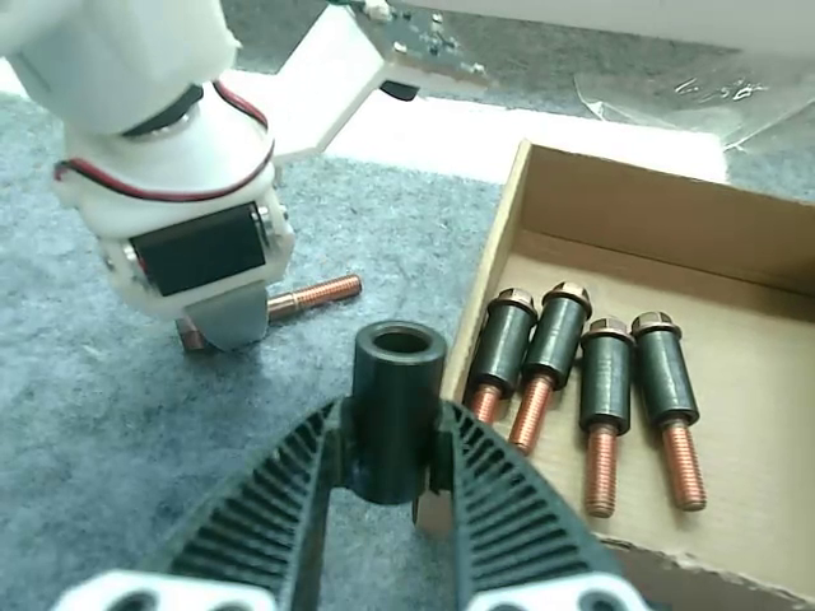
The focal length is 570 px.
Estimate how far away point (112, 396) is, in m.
0.21
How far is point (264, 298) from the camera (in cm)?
19.1
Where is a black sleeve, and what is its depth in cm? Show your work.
Pixel: (397, 369)
Opposite edges: (384, 505), (403, 321)
Span in the image = sqrt((403 - 384)**2 + (505 - 321)**2) = 185 px
Actual span ~ 4.0 cm
Distance = focal length * actual span / span in the image = 570 * 4.0 / 185 = 12.3 cm
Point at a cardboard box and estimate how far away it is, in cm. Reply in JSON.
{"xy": [636, 210], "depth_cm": 25.2}
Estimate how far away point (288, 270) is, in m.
0.26
